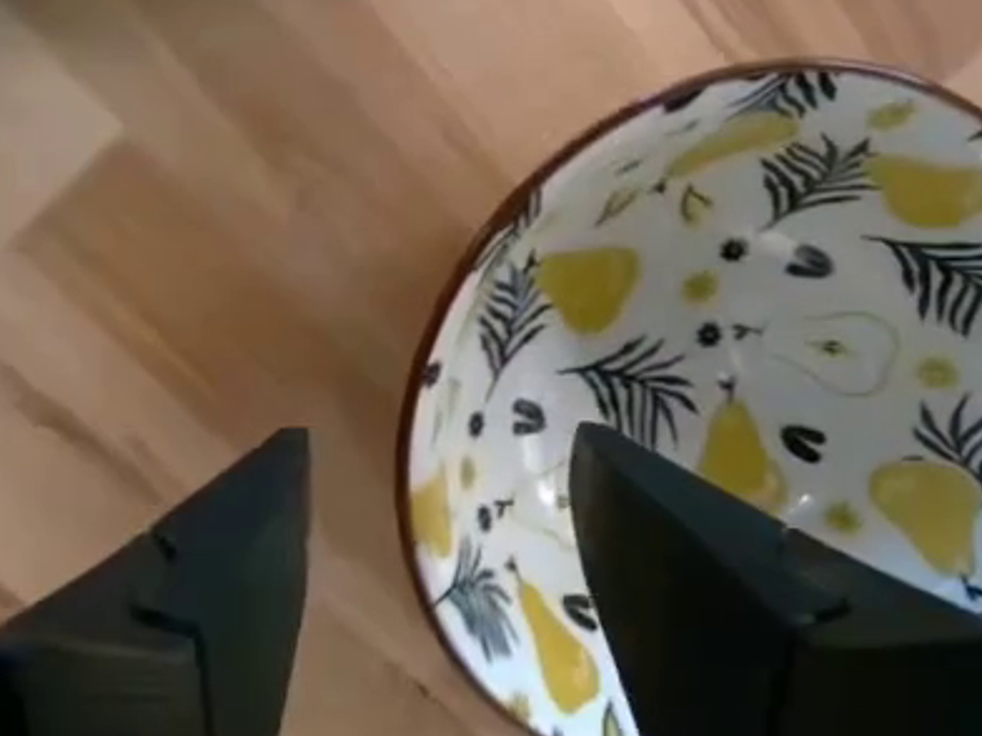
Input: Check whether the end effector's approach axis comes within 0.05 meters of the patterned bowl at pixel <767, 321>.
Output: no
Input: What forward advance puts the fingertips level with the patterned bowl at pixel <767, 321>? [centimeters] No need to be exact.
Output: 6 centimeters
